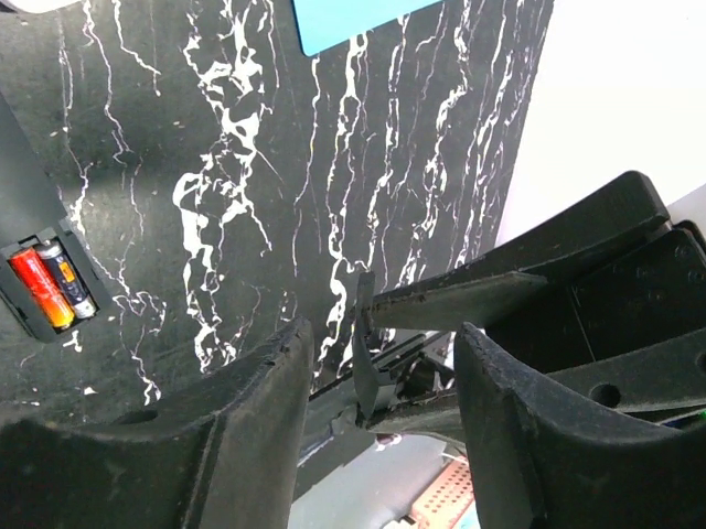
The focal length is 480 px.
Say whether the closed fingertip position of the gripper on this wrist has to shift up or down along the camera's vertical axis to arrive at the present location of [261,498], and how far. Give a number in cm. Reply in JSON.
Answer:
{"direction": "down", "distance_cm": 2.6}

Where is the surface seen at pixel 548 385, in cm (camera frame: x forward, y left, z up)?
(9.1, -3.9, -2.4)

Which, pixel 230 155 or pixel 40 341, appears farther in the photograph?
pixel 230 155

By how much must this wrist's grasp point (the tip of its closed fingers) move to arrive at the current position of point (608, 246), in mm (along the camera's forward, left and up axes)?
(20, -85, 26)

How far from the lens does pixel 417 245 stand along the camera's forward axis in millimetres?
523

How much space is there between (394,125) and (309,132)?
0.350 ft

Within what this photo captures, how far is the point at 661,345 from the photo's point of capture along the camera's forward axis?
0.478ft

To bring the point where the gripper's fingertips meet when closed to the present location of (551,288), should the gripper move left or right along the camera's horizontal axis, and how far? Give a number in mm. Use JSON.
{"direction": "right", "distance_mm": 72}

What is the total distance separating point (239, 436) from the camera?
0.261 ft

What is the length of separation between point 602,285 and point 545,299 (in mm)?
24

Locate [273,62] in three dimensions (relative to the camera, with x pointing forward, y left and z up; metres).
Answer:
(0.296, 0.048, 0.124)

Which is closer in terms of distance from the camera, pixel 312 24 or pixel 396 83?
pixel 312 24

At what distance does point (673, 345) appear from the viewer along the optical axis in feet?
0.472

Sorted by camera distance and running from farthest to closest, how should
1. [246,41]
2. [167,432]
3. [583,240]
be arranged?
[246,41], [583,240], [167,432]

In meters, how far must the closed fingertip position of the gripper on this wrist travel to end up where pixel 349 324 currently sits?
0.319

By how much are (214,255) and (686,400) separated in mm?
260

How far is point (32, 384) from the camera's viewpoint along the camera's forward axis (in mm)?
247

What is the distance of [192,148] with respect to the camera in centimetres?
27.3

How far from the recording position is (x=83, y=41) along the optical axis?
0.215m

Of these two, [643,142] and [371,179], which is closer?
[371,179]

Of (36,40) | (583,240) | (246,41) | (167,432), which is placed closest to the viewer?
(167,432)

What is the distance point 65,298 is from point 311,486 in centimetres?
36.8

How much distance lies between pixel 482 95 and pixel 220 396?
1.704 feet

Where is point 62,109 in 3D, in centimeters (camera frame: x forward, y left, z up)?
(21.8, 12.7, 6.8)

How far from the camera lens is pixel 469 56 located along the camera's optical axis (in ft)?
1.571

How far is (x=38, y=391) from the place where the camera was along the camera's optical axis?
0.250m

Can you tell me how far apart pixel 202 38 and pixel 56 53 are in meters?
0.072
